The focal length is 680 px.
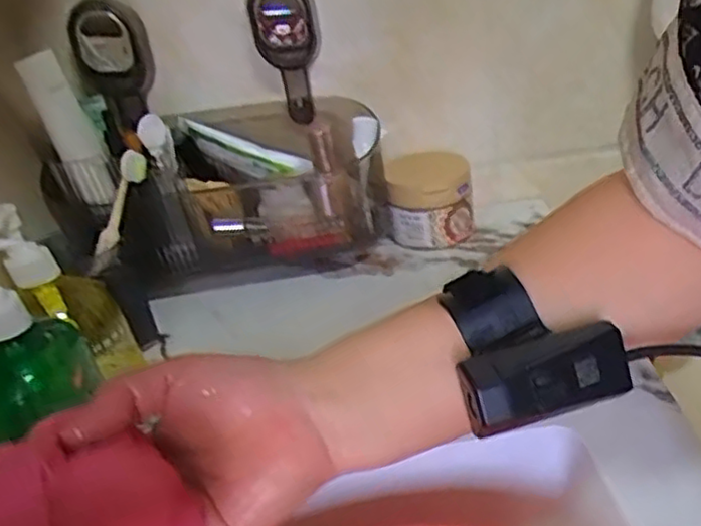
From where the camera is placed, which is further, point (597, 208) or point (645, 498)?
point (645, 498)

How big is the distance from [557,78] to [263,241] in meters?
0.373

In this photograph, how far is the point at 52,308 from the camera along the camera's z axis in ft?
1.947

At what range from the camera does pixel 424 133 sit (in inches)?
31.25

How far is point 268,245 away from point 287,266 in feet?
0.108

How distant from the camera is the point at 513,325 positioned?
295mm

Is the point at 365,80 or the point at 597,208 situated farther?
the point at 365,80

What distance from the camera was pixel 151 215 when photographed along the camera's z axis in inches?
27.63

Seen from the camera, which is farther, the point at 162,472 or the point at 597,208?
the point at 597,208

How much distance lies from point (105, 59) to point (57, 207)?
160 millimetres

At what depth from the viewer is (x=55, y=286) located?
58.7cm

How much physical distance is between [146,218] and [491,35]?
40.2 cm

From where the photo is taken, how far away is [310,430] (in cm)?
29.2

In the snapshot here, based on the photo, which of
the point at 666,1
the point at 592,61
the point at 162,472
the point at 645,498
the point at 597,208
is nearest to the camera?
the point at 162,472

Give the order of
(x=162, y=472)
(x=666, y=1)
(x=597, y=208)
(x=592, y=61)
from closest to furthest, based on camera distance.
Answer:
(x=162, y=472) < (x=597, y=208) < (x=666, y=1) < (x=592, y=61)

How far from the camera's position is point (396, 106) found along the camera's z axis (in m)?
0.777

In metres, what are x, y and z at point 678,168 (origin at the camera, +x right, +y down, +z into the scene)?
(0.139, -0.041, 0.273)

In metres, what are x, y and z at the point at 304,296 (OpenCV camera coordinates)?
(-0.044, 0.037, 0.730)

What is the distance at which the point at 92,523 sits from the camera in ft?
0.842

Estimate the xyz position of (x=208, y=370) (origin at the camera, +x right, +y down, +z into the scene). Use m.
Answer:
(-0.061, 0.049, 0.317)

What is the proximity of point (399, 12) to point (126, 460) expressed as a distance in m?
0.569

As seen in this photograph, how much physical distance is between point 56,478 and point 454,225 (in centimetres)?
54.1

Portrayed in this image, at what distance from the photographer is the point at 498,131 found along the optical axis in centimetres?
79.6
